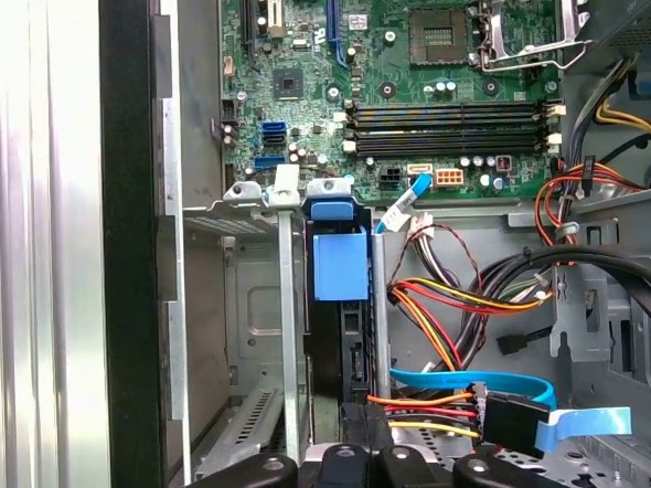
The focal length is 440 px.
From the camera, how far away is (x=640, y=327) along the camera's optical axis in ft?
0.982

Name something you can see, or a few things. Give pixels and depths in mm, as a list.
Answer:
- disk (341, 317): 177 mm

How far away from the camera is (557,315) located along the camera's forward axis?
0.869 feet

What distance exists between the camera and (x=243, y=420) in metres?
0.253

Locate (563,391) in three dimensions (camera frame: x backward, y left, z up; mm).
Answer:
(-318, -179, -111)

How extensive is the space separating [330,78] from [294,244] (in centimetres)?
18.5

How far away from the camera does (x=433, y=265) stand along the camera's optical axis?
0.296 meters

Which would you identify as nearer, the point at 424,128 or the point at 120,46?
the point at 120,46

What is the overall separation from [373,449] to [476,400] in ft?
0.214

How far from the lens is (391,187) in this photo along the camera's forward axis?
31.7cm

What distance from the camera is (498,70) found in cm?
31.4

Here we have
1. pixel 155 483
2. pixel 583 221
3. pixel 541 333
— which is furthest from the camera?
pixel 541 333

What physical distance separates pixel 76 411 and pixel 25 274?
4.47 inches

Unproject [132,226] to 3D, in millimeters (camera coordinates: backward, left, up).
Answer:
(-161, 70, 6)

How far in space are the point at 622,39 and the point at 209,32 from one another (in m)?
0.275

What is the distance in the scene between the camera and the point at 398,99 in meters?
0.321

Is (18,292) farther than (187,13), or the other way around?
(18,292)

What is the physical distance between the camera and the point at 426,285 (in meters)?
0.264
